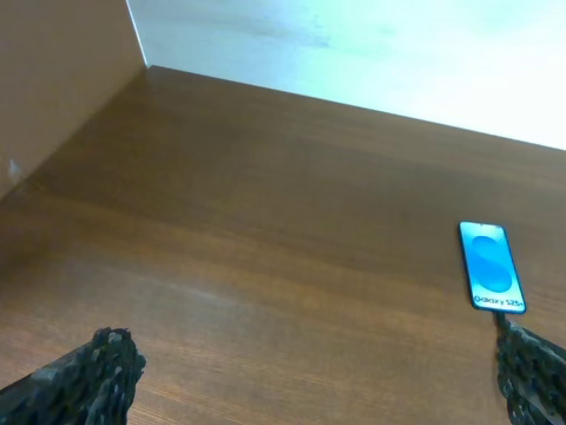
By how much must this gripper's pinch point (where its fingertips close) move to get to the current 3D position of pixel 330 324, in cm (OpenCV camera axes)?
(5.4, 11.0, 39.8)

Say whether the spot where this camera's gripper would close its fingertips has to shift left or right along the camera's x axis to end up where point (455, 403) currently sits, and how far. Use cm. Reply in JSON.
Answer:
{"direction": "right", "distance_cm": 19.3}

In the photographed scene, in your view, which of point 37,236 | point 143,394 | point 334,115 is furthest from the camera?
point 334,115

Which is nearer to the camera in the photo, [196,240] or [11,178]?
[196,240]

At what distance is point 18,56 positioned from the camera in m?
0.605

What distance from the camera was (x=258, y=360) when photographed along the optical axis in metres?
0.461

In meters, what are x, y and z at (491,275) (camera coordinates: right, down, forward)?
(0.306, 0.093, 0.533)

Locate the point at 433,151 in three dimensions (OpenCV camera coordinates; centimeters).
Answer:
(29.7, -12.0, 73.1)

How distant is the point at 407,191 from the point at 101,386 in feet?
2.063

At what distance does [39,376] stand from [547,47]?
823 mm

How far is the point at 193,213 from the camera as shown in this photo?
613 mm

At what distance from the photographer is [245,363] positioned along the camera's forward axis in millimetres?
459

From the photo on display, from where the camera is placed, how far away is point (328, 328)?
487 millimetres

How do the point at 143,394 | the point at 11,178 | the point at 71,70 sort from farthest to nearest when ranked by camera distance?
the point at 71,70
the point at 11,178
the point at 143,394

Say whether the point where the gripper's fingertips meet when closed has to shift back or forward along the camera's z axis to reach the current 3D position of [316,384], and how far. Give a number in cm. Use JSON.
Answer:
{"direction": "forward", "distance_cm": 34.8}

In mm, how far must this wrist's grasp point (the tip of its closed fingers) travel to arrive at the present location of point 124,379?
46

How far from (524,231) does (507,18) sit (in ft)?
1.209

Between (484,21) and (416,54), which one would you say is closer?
(484,21)

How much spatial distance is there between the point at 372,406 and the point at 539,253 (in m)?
0.374

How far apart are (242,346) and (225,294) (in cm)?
7.6

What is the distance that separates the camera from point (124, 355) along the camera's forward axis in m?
0.094

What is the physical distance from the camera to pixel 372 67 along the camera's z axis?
755 millimetres

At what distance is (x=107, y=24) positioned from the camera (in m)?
0.766

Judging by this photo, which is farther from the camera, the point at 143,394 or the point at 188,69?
the point at 188,69

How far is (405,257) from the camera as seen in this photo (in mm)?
562

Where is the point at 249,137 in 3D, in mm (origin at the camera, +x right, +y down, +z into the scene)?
(-62, -142, 740)

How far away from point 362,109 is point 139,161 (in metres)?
0.458
